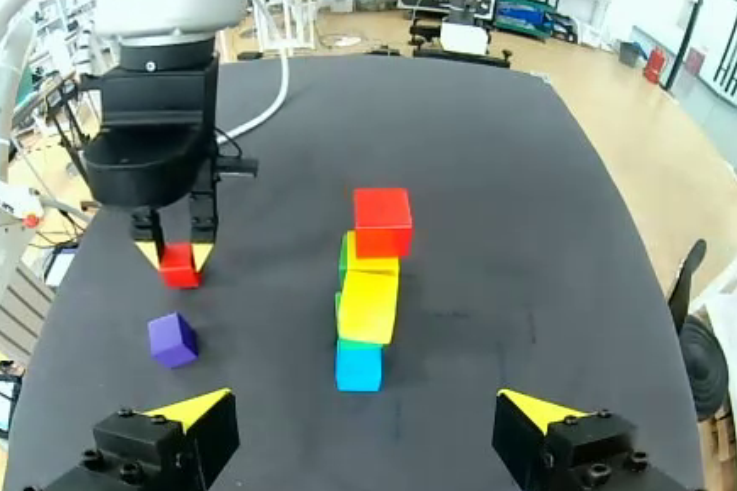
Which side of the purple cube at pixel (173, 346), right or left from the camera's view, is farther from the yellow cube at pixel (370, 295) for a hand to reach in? left
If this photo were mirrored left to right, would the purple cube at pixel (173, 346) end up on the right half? yes
